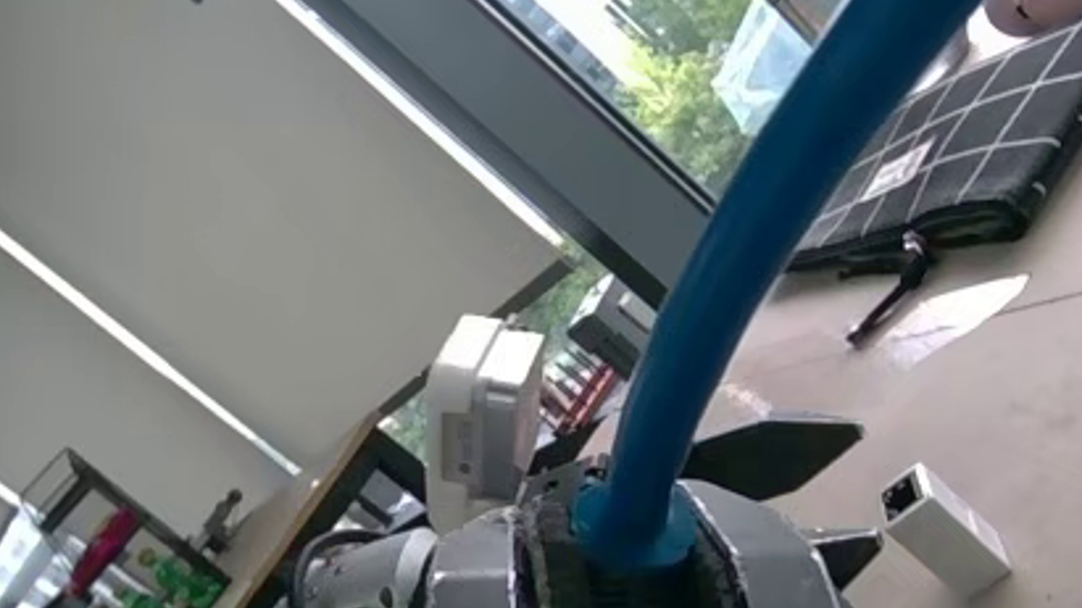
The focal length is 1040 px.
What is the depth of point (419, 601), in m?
0.077
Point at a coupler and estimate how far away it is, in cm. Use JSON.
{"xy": [946, 530], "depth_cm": 30.6}
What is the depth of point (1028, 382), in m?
0.358
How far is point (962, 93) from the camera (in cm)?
55.6
